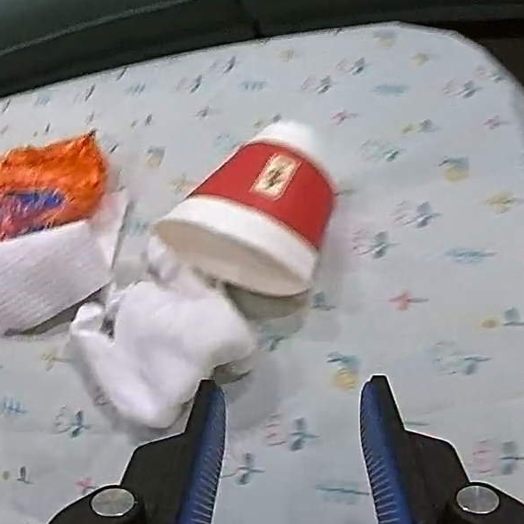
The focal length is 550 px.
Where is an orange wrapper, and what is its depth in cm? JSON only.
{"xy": [37, 189], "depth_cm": 36.1}
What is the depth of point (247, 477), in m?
0.245
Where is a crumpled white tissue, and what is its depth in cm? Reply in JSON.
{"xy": [162, 350], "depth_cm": 26.0}
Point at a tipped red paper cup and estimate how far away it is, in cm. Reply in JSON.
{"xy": [262, 205], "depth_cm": 27.1}
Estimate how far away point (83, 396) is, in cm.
28.3
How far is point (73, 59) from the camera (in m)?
0.800
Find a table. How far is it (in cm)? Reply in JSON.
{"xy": [464, 92], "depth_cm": 34.2}
